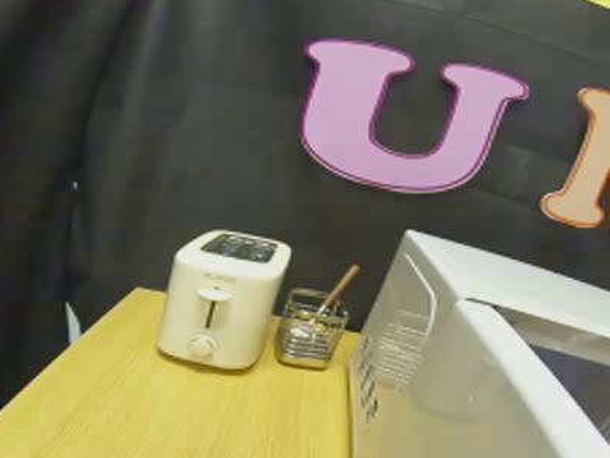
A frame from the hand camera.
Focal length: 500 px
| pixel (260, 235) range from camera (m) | 0.746 |
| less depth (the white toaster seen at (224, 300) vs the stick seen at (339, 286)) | white toaster |
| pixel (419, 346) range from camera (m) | 0.392 |
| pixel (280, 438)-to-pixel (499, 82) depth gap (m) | 0.235 |
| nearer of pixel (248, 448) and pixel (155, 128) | pixel (248, 448) |
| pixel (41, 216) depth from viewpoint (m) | 0.633 |
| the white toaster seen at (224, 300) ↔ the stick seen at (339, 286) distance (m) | 0.220 |
